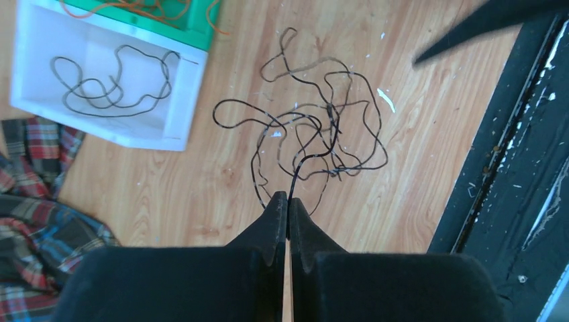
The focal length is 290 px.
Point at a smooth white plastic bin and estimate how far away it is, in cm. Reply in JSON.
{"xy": [54, 35], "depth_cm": 32.1}
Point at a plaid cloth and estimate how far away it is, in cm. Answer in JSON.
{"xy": [50, 234], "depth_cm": 40.2}
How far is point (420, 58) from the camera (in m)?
0.127
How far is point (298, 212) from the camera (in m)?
0.113
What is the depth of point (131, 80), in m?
0.369
